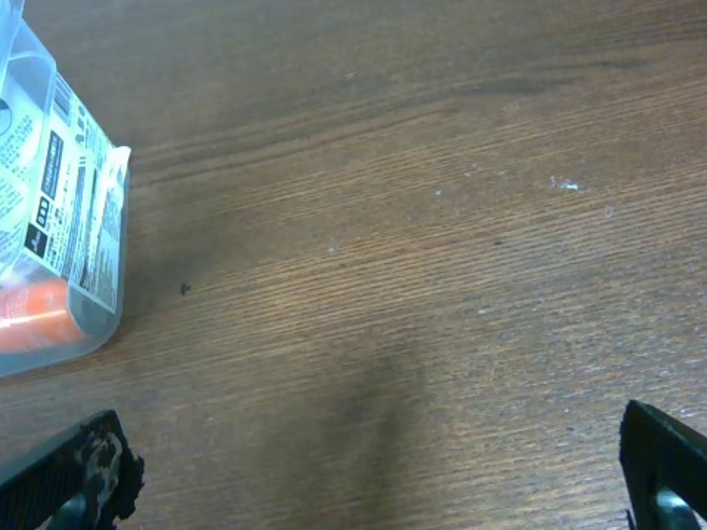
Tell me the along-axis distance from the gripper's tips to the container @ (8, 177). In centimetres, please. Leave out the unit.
7.5
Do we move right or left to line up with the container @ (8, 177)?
left
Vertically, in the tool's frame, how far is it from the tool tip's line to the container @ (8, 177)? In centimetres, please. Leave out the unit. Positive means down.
-3.3
